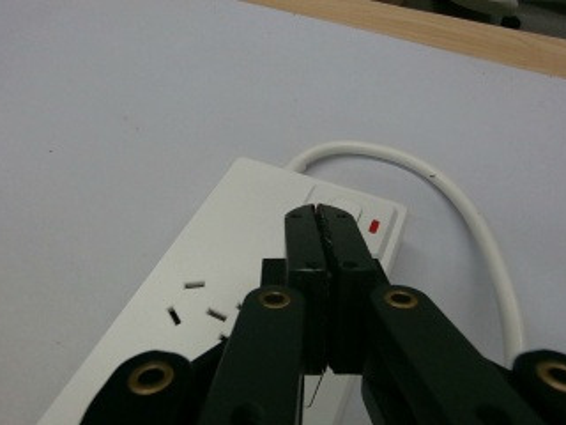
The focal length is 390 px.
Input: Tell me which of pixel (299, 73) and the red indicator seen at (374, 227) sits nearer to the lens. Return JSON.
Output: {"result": "red indicator seen at (374, 227)"}
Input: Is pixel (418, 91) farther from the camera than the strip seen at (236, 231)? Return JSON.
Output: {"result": true}
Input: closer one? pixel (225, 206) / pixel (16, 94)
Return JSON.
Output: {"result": "pixel (225, 206)"}
